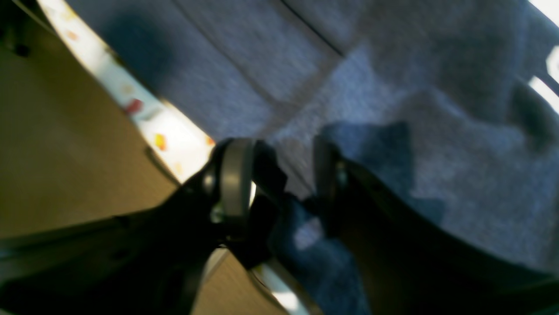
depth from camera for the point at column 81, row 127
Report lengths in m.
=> About 0.180 m.
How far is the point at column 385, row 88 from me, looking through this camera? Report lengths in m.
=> About 0.146 m.
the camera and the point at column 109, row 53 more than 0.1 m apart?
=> Yes.
